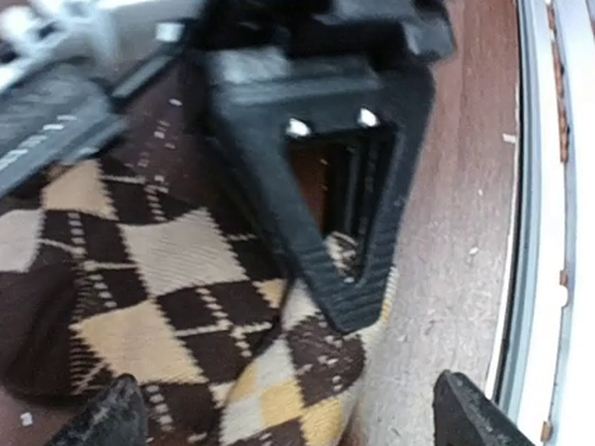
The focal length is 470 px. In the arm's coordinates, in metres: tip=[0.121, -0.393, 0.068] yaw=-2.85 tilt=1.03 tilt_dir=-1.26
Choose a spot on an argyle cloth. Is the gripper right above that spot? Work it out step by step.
Argyle cloth: at (121, 268)
Spot straight below the gripper: (295, 409)
Error right in the image ≈ -0.062 m
Error up in the image ≈ 0.048 m
Image right, in the arm's axes = (cos(yaw), sin(yaw)) = (cos(-2.85), sin(-2.85)) = (-0.958, -0.287)
Image up, in the arm's axes = (-sin(yaw), cos(yaw)) = (0.287, -0.958)
Move = error right × image right + error up × image up = -0.062 × (-0.958, -0.287) + 0.048 × (0.287, -0.958) = (0.073, -0.028) m
Goal = tip + move = (0.121, -0.393) + (0.073, -0.028) = (0.194, -0.421) m
Length of the move = √(0.073² + (-0.028)²) = 0.078 m
Lined up (within 0.02 m)? 0.078 ≥ 0.02, so no
